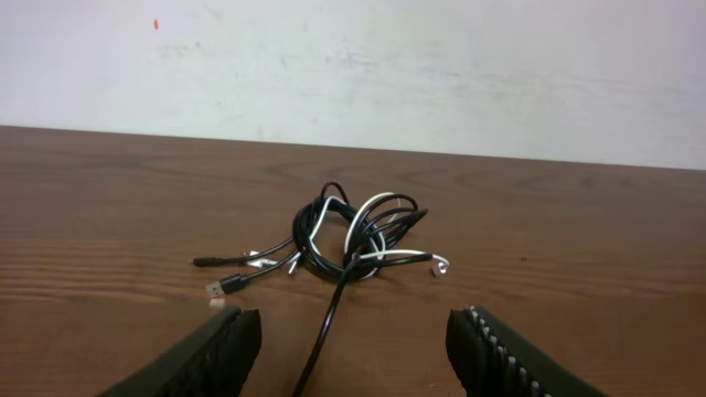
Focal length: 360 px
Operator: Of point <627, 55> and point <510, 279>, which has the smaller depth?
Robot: point <510, 279>
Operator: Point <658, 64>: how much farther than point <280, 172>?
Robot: 7.9 cm
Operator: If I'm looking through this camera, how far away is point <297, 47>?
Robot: 52.8 cm
